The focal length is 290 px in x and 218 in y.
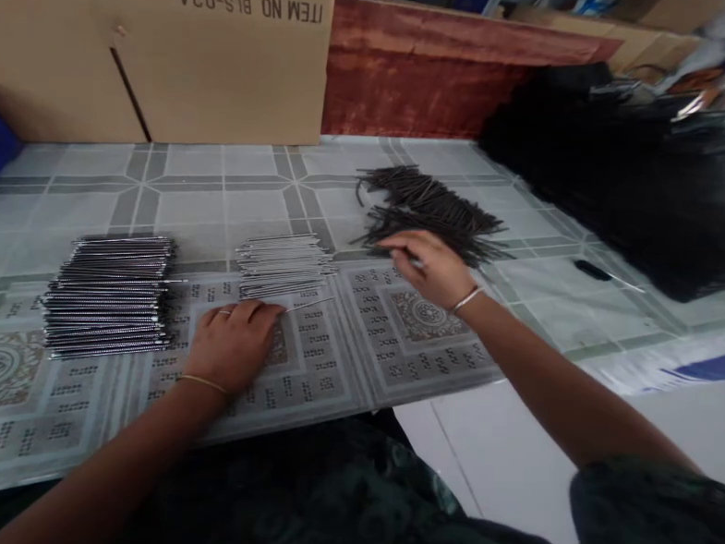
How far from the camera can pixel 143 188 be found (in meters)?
0.45

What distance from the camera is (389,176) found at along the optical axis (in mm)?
584

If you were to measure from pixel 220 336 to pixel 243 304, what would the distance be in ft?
0.18

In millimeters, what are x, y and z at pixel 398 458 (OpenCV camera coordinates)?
(45, 332, 427)

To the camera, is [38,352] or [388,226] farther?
[388,226]

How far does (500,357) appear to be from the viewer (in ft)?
1.10

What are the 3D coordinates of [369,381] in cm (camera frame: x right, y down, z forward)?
(0.7, 16.8, 35.7)

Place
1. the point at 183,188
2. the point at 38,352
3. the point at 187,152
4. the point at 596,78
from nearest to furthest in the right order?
the point at 38,352, the point at 183,188, the point at 187,152, the point at 596,78

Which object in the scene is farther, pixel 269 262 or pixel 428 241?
pixel 269 262

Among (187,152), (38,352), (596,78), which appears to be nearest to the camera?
(38,352)

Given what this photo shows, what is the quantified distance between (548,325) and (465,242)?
20.8cm

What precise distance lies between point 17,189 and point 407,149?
2.503 ft

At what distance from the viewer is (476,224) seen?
571 millimetres

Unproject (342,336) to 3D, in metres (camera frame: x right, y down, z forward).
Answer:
(-0.027, 0.107, 0.380)

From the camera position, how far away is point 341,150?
653mm

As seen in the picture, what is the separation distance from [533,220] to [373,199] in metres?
0.34

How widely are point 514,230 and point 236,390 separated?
593 millimetres

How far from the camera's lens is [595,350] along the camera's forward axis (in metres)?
0.48

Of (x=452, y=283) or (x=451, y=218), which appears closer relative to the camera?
(x=452, y=283)

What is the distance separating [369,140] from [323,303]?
0.58 meters

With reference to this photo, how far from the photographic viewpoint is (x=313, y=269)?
0.43 metres

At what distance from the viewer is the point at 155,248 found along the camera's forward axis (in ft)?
1.22

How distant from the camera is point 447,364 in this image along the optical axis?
1.304ft
